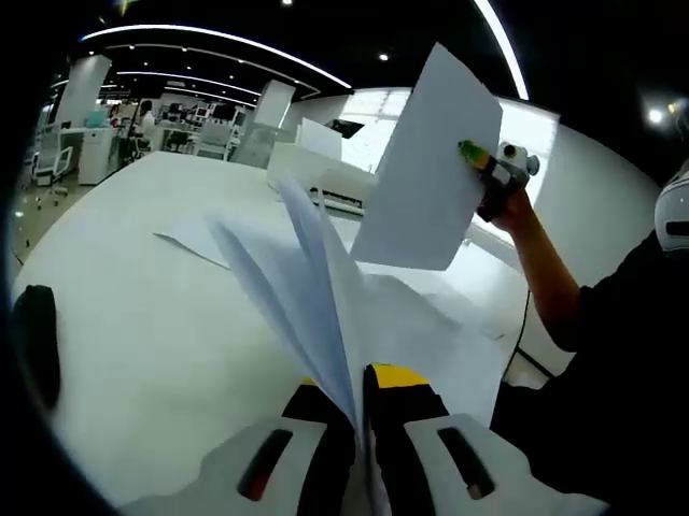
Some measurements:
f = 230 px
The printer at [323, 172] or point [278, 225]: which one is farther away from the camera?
The printer at [323, 172].
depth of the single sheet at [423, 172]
9.8 inches.
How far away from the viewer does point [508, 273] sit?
43.1 inches.
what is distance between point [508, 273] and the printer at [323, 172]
44.1 inches.
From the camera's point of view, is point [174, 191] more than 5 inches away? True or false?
True.
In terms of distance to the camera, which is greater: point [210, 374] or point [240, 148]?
Point [240, 148].
